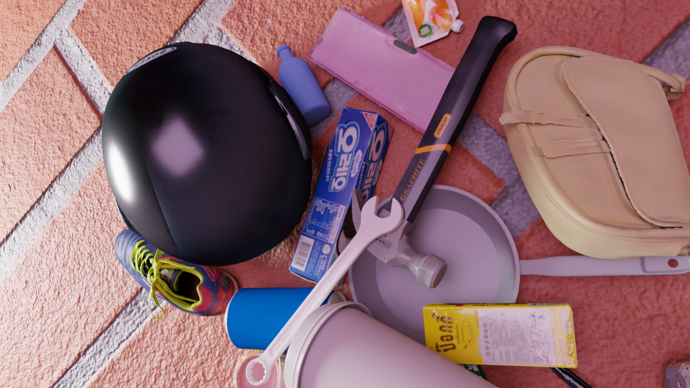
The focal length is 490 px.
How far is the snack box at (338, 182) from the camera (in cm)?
64.1
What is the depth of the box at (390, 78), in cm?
65.5
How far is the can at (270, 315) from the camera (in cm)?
63.2
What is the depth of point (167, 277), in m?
0.672
